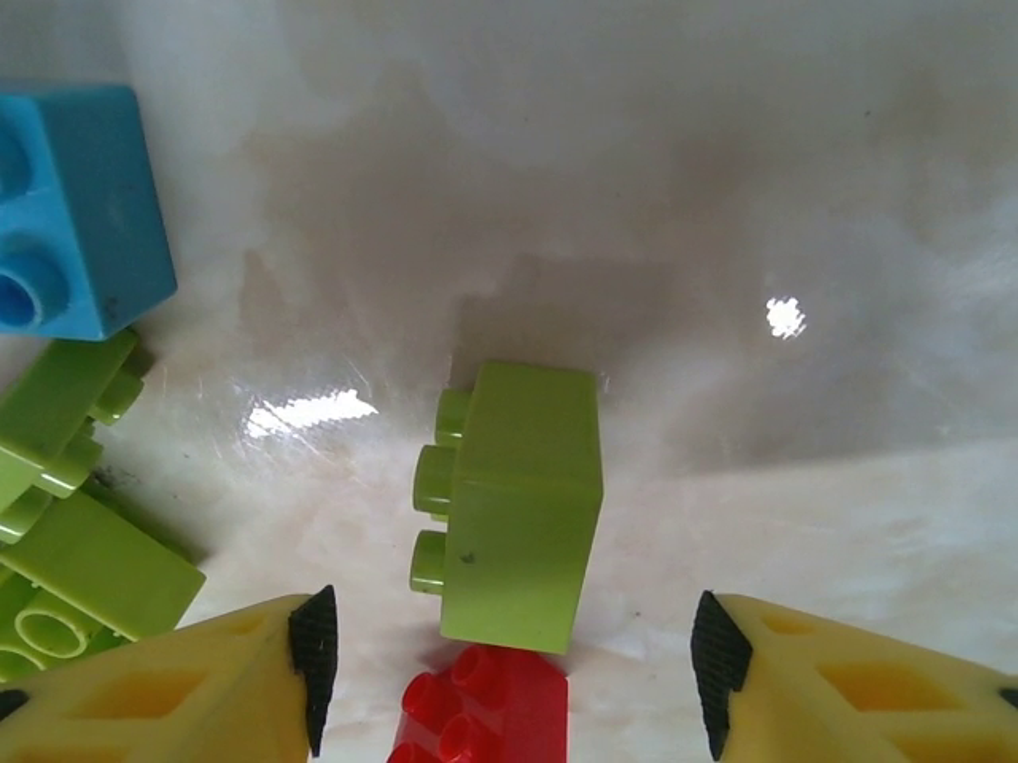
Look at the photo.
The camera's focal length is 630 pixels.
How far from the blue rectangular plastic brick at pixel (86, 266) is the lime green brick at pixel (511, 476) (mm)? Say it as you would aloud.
Sixty-three millimetres.
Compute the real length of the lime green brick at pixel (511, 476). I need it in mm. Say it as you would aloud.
Forty-four millimetres.
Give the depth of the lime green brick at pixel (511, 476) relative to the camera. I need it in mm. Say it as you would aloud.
Eighty-four millimetres.
